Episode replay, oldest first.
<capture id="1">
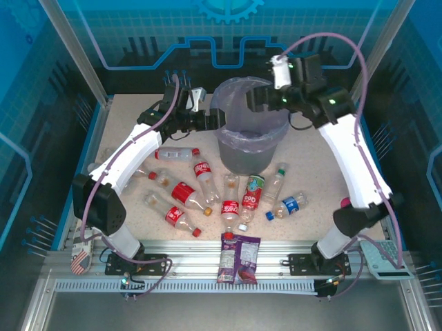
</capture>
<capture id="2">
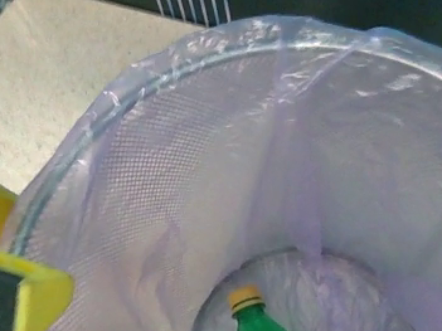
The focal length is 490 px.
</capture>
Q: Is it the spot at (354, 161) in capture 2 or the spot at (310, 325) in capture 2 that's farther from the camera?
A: the spot at (310, 325) in capture 2
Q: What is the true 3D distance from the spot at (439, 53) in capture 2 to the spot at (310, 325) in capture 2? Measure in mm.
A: 291 mm
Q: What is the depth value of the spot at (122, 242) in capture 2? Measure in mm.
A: 304 mm
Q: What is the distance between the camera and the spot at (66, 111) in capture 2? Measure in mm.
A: 647 mm
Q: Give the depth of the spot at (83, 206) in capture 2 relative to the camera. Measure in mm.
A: 258 mm
